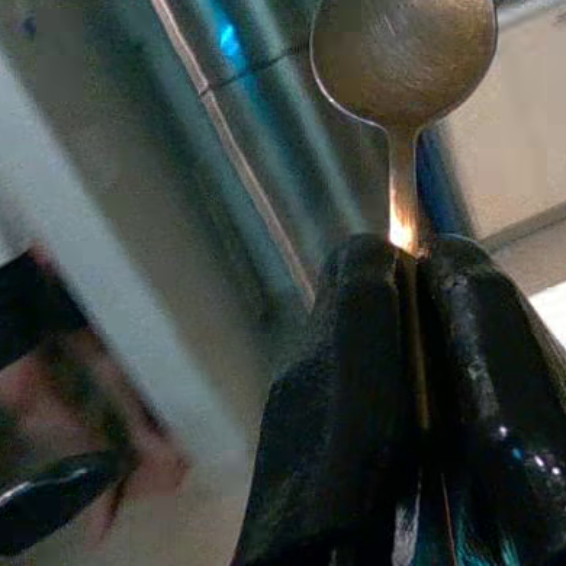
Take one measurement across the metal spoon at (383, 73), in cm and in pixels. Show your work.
True size ≈ 3.7 cm
Endpoints: (309, 48), (463, 101)
Size in pixels = √((463 − 309)² + (101 − 48)²) = 163 px
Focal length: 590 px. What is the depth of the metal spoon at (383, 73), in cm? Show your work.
Distance from the camera = focal length × true size ÷ size in pixels = 590 × 3.7 ÷ 163 = 13.4 cm
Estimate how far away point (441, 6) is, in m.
0.128
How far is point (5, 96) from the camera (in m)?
1.023
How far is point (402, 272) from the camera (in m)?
0.092
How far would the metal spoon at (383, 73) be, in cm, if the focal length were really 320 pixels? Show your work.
Distance from the camera = focal length × true size ÷ size in pixels = 320 × 3.7 ÷ 163 = 7.3 cm
